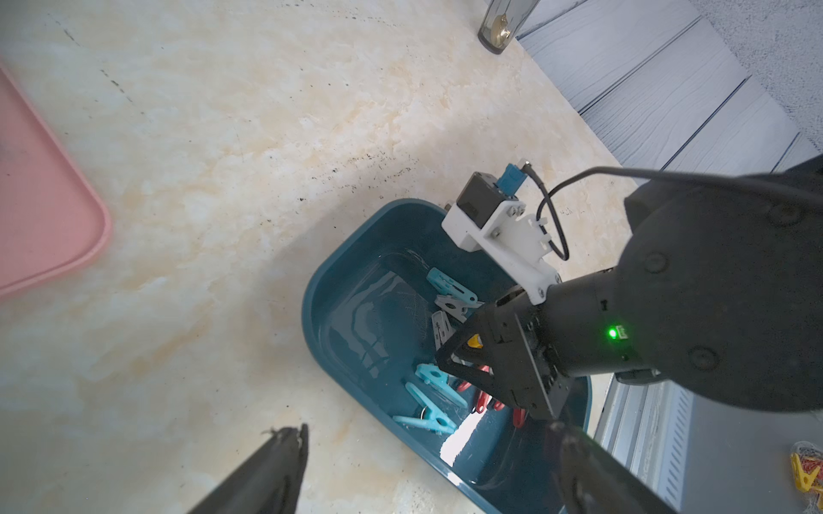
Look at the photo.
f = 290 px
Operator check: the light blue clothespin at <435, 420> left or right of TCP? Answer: Right
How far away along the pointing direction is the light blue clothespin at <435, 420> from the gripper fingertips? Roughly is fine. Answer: 10 centimetres
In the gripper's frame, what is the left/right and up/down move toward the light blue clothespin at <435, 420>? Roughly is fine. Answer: Right by 1 centimetre and down by 12 centimetres
